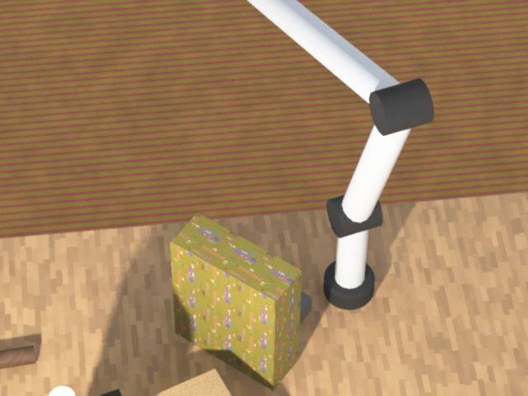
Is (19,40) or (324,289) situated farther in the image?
(19,40)

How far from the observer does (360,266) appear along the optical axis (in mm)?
2470

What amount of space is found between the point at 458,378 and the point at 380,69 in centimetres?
52.1

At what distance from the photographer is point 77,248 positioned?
2.584 metres

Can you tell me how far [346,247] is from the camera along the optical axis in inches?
95.65

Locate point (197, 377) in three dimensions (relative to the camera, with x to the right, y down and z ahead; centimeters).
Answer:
(-8.7, 23.5, 236.6)

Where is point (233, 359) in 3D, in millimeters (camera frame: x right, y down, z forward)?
(-42, 218, 2445)

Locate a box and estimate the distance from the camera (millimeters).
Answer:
(236, 300), 2330 millimeters

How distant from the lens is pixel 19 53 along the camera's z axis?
3976mm

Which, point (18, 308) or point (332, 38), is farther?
point (18, 308)

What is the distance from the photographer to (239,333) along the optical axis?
238.5 centimetres

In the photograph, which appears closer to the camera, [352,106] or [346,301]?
[346,301]

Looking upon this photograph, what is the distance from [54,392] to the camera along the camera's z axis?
6.792ft

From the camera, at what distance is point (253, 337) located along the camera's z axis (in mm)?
2368

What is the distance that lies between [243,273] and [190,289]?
0.113 meters

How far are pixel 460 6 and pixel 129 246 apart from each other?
1.696 m

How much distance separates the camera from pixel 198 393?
235.0cm

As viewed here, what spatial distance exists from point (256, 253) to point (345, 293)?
22.4 centimetres
